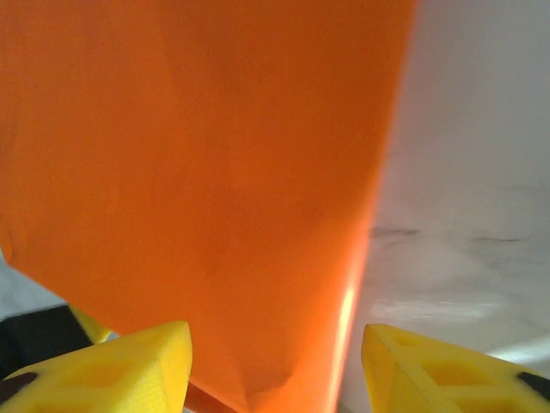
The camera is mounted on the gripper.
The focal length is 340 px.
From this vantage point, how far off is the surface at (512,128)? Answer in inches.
4.2
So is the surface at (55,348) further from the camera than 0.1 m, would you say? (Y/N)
Y
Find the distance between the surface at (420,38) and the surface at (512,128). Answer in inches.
1.7
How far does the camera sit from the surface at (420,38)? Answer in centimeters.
11.4
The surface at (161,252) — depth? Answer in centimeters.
15.4
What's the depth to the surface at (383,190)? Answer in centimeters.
13.4
